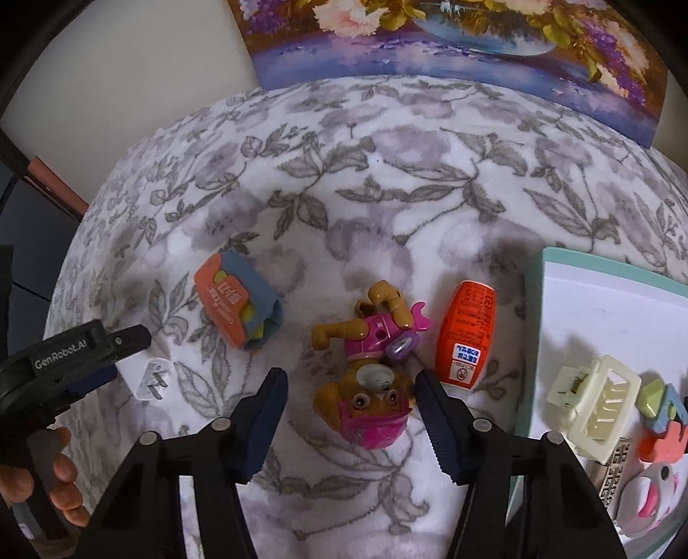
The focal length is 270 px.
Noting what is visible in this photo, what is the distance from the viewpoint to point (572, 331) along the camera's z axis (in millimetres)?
115

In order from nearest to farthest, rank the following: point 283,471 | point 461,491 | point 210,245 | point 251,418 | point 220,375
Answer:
1. point 251,418
2. point 461,491
3. point 283,471
4. point 220,375
5. point 210,245

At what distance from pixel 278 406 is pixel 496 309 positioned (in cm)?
12.4

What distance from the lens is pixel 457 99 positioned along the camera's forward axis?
0.197 meters

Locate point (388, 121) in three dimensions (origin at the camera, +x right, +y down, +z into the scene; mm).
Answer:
(37, -165, 199)

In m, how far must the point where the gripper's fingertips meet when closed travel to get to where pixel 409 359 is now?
0.033

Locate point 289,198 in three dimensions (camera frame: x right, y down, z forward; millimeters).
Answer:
(-46, -81, 191)

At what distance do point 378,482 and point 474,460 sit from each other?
0.264 feet

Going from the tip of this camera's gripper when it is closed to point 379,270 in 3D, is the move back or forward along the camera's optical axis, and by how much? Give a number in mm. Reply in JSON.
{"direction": "forward", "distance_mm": 27}

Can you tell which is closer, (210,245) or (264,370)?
(264,370)

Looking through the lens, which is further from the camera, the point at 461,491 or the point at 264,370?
the point at 264,370

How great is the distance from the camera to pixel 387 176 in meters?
0.178

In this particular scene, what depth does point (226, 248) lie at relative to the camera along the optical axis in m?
0.191

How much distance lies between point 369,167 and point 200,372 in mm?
196

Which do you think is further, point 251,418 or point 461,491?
point 461,491

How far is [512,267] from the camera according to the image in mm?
138

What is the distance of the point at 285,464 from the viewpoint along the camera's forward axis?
13.1 centimetres

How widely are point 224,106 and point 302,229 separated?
0.340 metres

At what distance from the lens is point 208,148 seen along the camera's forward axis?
259 millimetres

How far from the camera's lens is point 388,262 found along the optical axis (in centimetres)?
15.6

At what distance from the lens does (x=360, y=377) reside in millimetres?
113

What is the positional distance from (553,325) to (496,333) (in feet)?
0.127

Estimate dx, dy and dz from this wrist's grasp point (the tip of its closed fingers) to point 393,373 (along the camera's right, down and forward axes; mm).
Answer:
(19, -5, -15)

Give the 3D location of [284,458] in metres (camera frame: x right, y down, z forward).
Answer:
(-0.038, 0.091, 0.133)

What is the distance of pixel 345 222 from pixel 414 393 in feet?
0.380

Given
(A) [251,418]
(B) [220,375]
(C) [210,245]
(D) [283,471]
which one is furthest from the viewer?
(C) [210,245]

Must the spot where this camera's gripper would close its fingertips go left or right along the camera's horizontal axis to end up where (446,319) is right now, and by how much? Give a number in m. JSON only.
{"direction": "right", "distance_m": 0.047}
